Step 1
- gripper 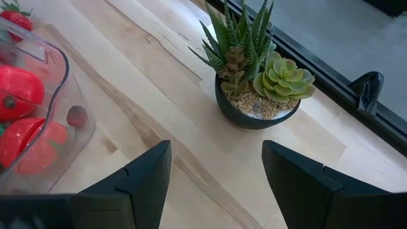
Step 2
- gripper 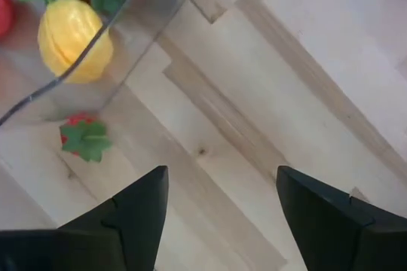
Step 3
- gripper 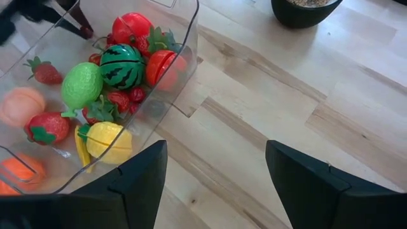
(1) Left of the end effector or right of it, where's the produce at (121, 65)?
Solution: left
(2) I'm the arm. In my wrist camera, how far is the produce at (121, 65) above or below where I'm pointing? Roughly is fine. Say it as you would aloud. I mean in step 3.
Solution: two centimetres up
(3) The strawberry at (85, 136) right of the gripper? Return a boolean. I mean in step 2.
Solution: false
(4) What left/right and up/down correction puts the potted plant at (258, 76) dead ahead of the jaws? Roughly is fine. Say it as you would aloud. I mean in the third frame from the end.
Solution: five centimetres to the right and two centimetres up
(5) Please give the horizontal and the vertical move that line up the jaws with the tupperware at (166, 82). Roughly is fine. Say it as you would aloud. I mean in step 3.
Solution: five centimetres to the left and zero centimetres up
